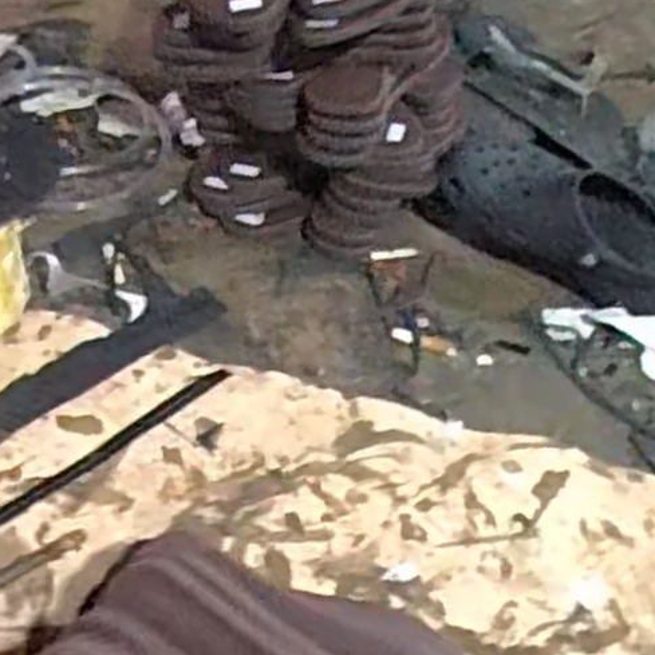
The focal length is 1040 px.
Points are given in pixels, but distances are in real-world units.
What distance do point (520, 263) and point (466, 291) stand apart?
0.057 m

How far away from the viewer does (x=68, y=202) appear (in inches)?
37.86

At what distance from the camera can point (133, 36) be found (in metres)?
1.140

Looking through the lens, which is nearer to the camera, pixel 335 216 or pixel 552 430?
pixel 552 430

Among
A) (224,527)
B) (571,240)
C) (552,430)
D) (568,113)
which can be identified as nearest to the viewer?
(224,527)

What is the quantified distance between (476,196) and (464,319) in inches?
4.50

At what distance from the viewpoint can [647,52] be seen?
125.1 centimetres

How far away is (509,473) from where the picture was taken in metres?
0.773

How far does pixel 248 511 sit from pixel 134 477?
0.085 metres

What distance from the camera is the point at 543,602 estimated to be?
70.5 cm

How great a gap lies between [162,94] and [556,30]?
0.509 m

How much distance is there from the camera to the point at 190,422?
0.784m

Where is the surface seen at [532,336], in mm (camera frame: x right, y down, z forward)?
(172, 8, 882)

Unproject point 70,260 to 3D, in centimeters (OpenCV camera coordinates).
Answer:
(-22.3, -5.8, 90.1)

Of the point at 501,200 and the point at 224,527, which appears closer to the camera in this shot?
the point at 224,527

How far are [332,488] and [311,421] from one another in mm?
61

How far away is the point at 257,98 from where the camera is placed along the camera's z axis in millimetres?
905

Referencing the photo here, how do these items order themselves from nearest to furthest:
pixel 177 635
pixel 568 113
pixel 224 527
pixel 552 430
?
pixel 177 635
pixel 224 527
pixel 552 430
pixel 568 113

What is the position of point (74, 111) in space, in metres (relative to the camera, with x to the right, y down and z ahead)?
(-0.260, -0.221, 1.065)

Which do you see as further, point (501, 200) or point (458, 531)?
point (501, 200)

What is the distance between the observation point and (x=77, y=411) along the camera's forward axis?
2.546 feet

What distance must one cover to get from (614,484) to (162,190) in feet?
1.611

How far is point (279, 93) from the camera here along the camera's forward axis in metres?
0.898
